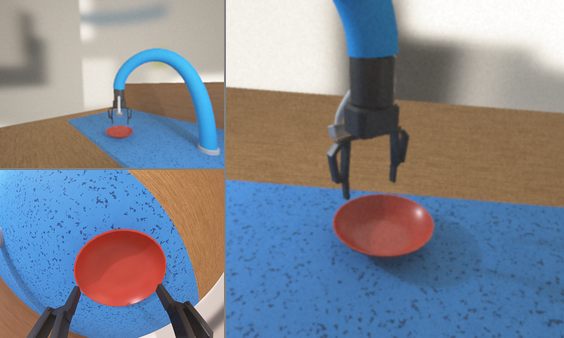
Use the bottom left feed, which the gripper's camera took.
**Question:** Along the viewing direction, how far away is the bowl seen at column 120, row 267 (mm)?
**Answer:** 191 mm

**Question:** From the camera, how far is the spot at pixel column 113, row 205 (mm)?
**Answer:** 146 mm

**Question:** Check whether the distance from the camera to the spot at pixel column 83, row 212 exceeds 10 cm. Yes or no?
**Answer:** Yes

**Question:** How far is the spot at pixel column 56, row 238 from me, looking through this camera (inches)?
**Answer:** 6.6 in

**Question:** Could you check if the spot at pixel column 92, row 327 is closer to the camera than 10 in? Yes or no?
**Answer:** No

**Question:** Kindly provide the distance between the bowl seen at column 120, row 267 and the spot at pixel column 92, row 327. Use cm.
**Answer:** 39.7 cm

